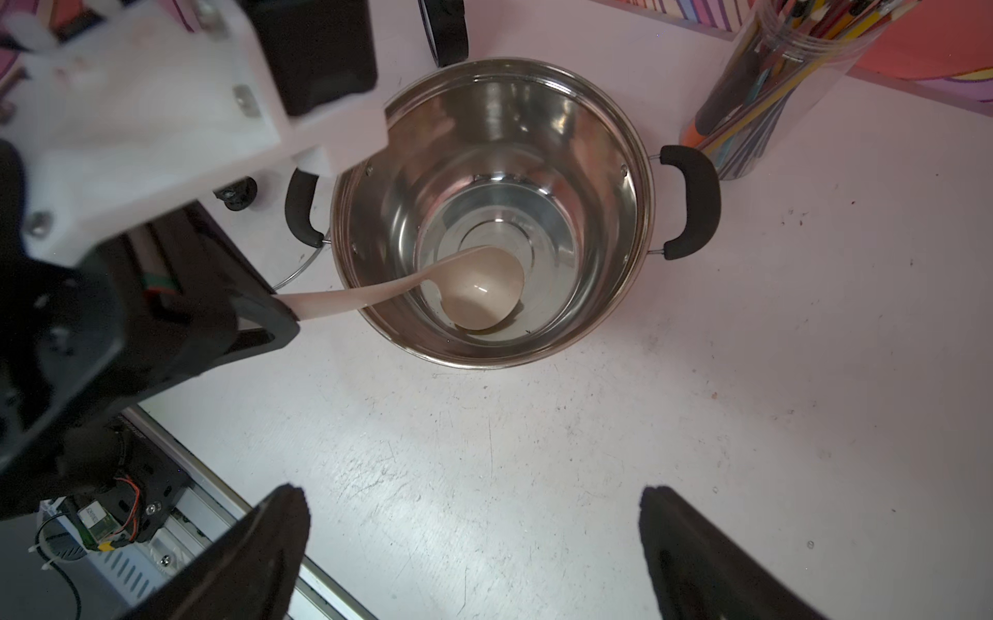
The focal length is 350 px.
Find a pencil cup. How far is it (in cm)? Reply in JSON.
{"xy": [784, 65], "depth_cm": 26.7}
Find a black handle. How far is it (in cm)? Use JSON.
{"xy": [698, 171], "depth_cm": 25.8}
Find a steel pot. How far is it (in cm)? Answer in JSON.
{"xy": [512, 164], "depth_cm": 39.6}
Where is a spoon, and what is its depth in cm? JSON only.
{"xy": [477, 276], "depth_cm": 35.8}
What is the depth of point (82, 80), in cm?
7.7
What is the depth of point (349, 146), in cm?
10.9
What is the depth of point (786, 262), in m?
0.354
